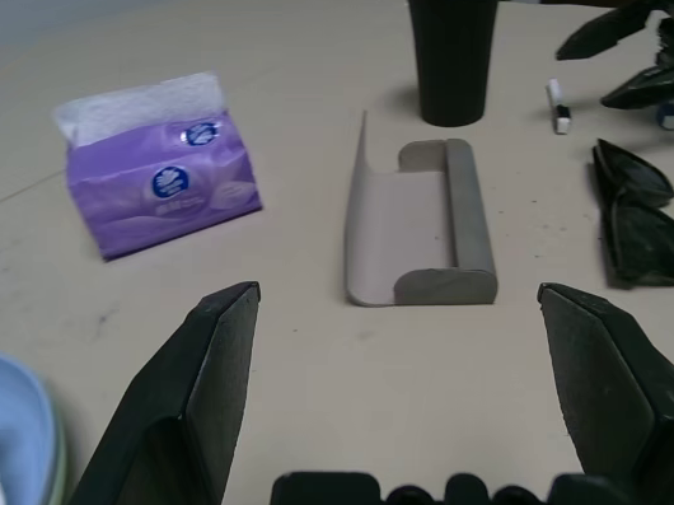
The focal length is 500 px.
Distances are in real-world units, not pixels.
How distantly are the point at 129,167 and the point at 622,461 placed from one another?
32.1 centimetres

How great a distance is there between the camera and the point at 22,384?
234mm

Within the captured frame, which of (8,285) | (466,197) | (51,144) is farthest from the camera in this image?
(51,144)

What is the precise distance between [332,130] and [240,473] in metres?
0.333

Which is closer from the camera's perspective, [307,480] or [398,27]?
[307,480]

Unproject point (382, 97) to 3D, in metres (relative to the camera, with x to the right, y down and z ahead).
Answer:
(0.047, -0.159, 0.518)

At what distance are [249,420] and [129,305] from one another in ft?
0.410

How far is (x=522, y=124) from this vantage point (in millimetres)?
433

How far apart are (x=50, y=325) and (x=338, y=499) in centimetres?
30.6

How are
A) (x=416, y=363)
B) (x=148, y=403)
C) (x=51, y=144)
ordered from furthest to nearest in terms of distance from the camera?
(x=51, y=144) → (x=416, y=363) → (x=148, y=403)

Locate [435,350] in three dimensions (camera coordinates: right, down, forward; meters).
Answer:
(0.050, 0.050, 0.251)

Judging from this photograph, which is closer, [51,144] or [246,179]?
[246,179]

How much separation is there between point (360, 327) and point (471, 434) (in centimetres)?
8.4

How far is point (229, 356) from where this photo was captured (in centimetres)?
10.3

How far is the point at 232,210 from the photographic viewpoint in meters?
0.366

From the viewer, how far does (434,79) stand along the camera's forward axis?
1.385ft

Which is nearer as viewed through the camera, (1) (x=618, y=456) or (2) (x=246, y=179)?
(1) (x=618, y=456)

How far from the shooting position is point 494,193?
1.160 feet

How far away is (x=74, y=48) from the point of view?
82.6cm

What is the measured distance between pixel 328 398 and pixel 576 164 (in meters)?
0.265

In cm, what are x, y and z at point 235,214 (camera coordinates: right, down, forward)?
(-7.3, -2.8, 37.0)

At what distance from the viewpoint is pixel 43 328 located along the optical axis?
30.7 cm

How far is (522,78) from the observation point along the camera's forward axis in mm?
509
